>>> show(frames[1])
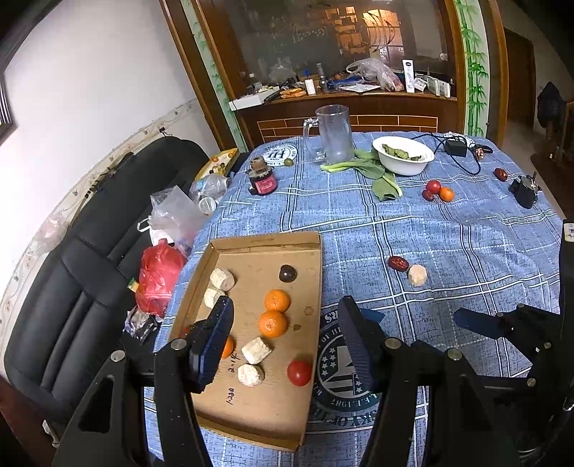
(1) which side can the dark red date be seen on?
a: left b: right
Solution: b
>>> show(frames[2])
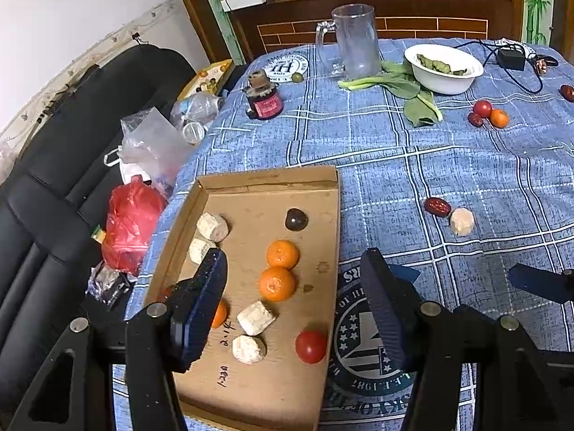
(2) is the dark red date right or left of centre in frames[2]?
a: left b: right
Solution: b
